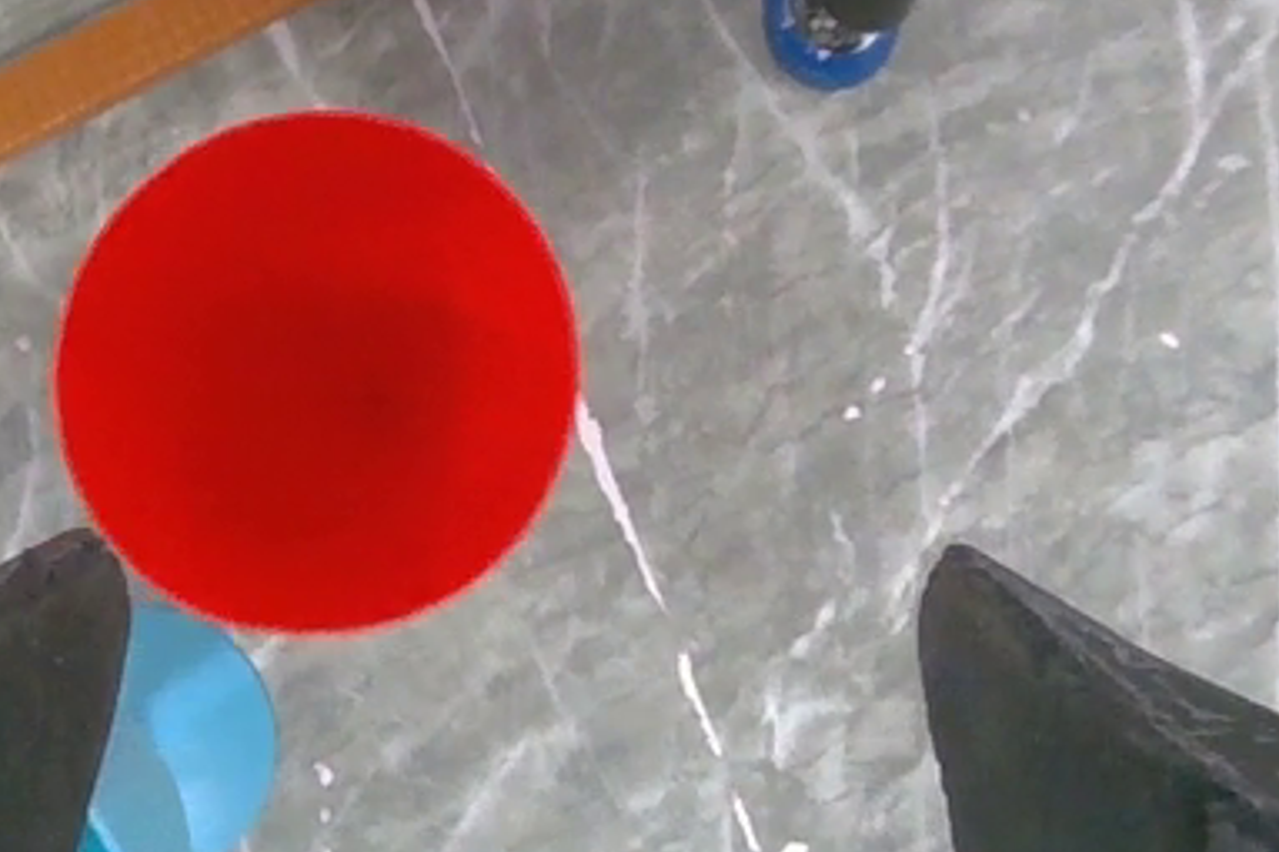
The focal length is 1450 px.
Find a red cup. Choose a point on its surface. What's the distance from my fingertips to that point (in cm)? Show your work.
Where the fingertips would meet: at (518, 559), depth ≈ 14.9 cm
Red cup: at (318, 332), depth ≈ 22.9 cm
Ahead = object depth − fingertip depth = 22.9 − 14.9 = 8.0 cm
Right of the fingertips ≈ -3.5 cm
Down from the fingertips ≈ -2.7 cm
Total distance = √(ahead² + right² + down²) = √(8.0² + (-3.5)² + (-2.7)²) = 9.1 cm
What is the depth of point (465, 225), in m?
0.233
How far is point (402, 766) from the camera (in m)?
0.389
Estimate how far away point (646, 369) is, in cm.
39.7
